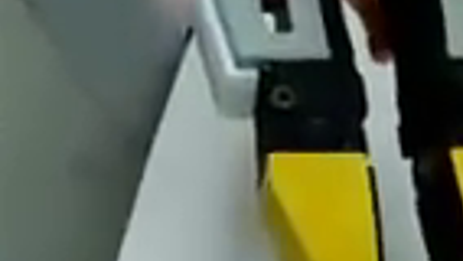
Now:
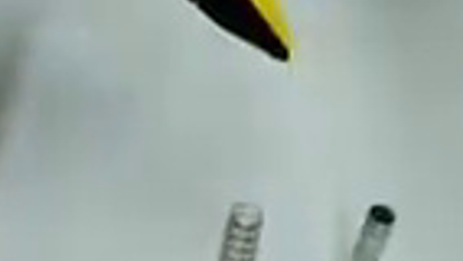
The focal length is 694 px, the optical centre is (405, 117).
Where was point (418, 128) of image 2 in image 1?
out of view
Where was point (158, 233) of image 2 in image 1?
out of view
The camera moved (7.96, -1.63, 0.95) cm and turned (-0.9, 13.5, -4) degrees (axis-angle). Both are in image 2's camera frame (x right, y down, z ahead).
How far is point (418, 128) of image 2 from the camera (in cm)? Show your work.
Match in image 1: out of view, so can't triangulate
Estimated depth ≈ 39.9 cm
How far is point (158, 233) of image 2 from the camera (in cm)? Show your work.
Match in image 1: out of view, so can't triangulate
Estimated depth ≈ 29.3 cm
